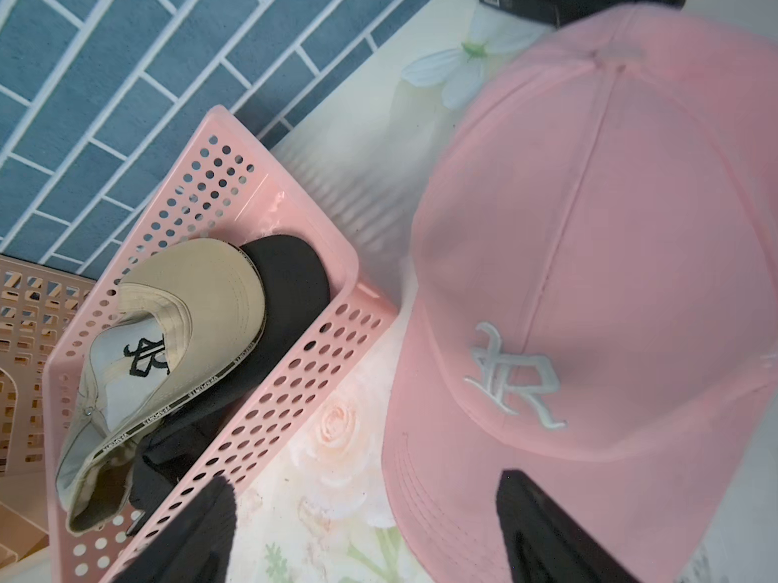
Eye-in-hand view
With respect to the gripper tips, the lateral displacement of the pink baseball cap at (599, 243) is 7.6cm to the right.
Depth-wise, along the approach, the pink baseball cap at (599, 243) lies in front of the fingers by 4.1cm.
